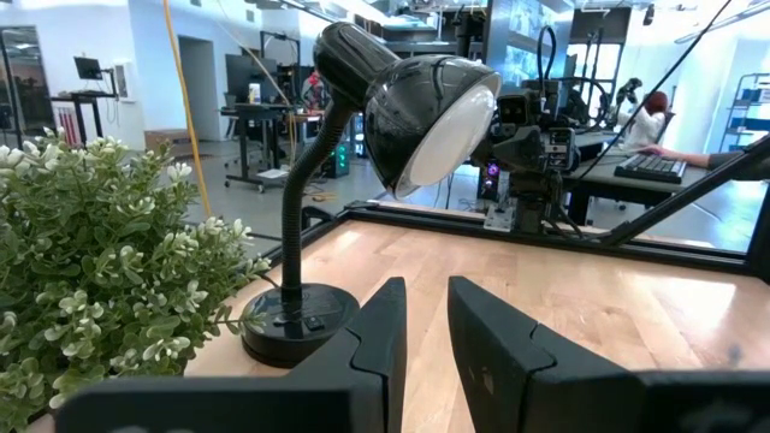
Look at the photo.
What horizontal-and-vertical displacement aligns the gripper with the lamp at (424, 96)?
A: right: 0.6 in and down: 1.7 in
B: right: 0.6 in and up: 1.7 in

B

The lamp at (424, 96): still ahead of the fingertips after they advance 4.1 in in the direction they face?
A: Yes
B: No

A

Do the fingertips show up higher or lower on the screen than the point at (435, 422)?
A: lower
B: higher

B

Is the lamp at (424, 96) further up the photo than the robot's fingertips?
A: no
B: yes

B

